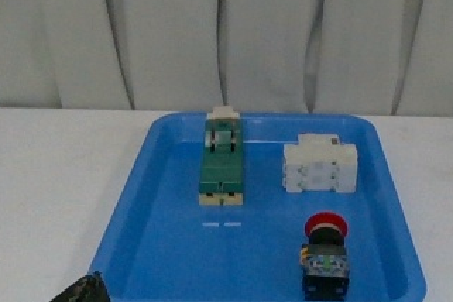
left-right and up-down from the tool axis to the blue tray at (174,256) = Left by 10 centimeters, then down by 26 centimeters
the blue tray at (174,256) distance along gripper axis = 32 centimeters
